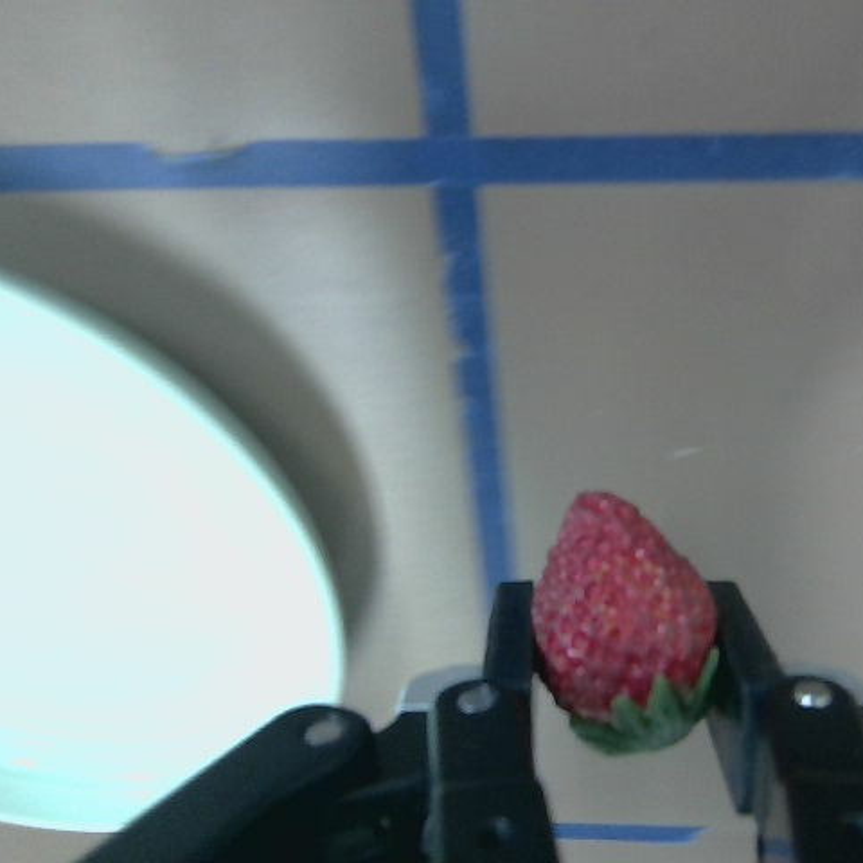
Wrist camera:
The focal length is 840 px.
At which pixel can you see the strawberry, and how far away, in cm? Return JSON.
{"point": [626, 579], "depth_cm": 12.6}
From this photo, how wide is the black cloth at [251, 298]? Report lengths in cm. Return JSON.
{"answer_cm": null}
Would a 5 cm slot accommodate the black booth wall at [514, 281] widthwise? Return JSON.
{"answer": null}
